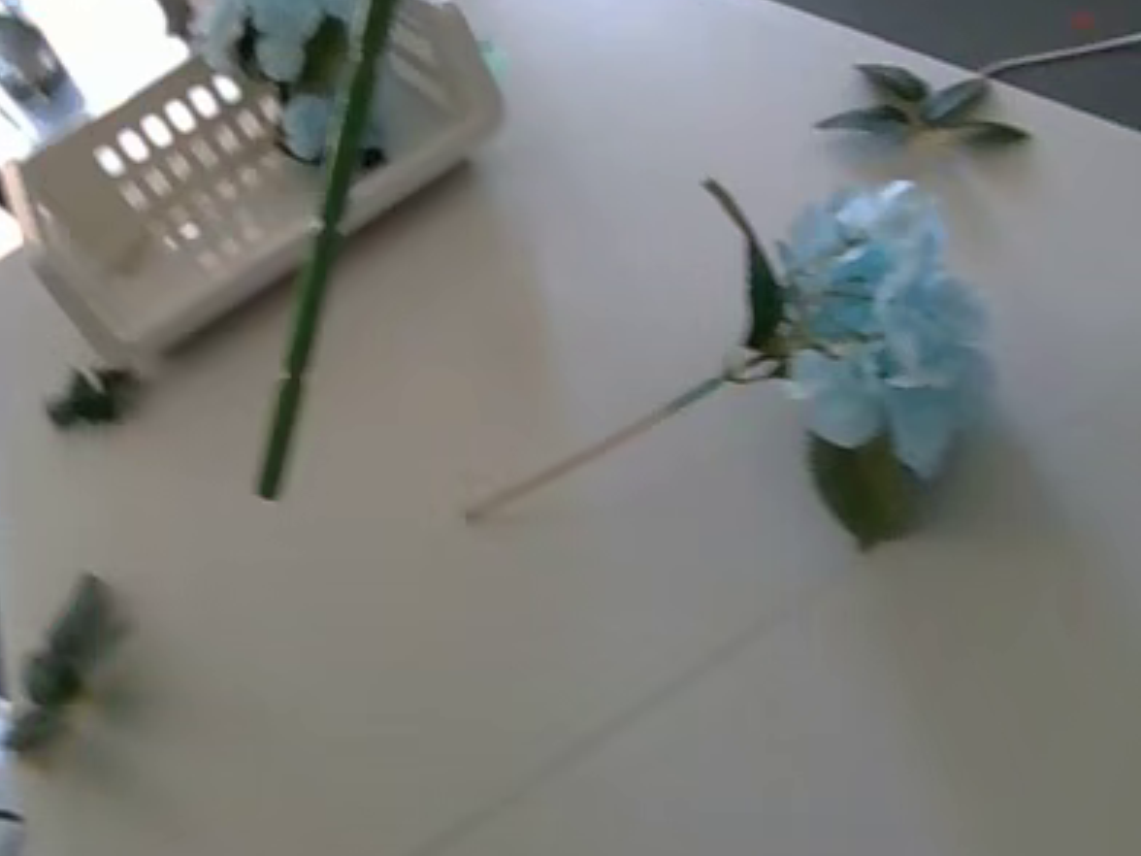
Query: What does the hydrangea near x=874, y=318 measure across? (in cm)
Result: 8.6 centimetres
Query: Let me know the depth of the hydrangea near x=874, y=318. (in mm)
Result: 512 millimetres
